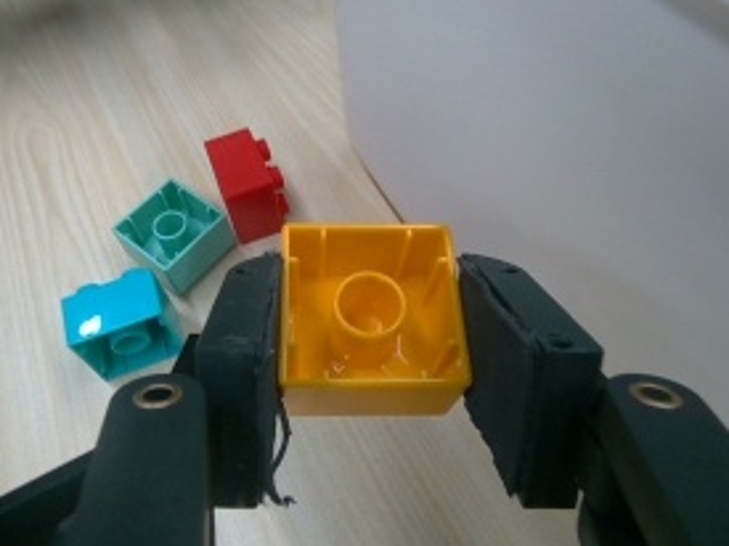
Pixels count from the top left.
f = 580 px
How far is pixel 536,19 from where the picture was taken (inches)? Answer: 4.0 inches
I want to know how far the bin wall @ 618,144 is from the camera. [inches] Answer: 3.9 inches
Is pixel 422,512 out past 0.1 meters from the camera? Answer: Yep
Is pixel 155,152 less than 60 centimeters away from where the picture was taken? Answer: Yep
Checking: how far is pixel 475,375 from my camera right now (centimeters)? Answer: 9.2 centimeters
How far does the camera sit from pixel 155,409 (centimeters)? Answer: 6.5 centimeters
